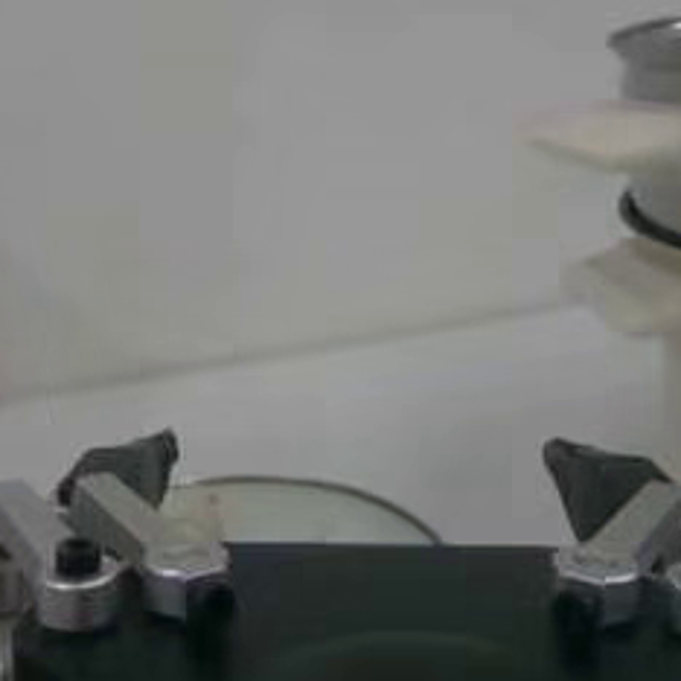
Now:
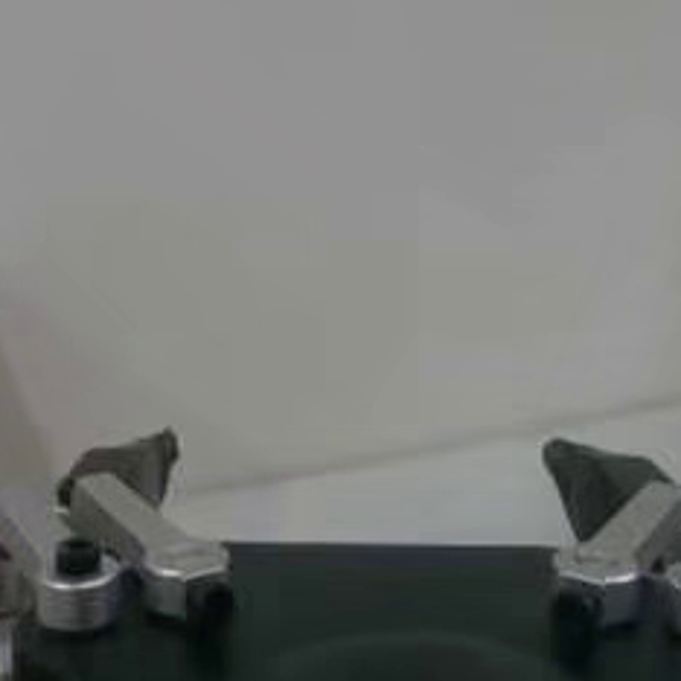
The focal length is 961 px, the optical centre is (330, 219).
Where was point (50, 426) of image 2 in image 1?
out of view
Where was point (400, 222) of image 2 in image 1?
[291, 118]
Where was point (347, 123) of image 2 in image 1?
[240, 14]
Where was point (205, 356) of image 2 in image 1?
[92, 248]
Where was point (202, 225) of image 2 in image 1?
[90, 114]
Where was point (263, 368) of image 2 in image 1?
[150, 262]
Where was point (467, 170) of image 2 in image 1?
[360, 66]
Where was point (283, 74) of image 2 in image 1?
out of view
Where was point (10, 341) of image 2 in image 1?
out of view
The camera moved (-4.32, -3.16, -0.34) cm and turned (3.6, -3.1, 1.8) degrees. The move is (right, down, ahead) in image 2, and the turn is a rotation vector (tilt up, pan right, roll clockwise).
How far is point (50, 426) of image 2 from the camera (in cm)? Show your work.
Match in image 1: out of view, so can't triangulate
Depth ~ 75.2 cm
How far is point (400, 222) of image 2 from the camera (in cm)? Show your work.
Match in image 1: (291, 118)
Lens distortion: small
Without the rotation = (291, 118) rotated by (-3.6, 3.1, -1.8) degrees = (341, 179)
Disparity in x = 341 - 400 = -59 px
Pixels from centre = 341 - 330 = 11 px
Depth = (focal length * move right - pixels from centre * move ahead) / disparity = (961 * (-4.32) - 11 * (-0.34)) / (-59) = (-4151.52 - (-3.74)) / (-59) = -4147.78 / (-59) = 70.3 cm
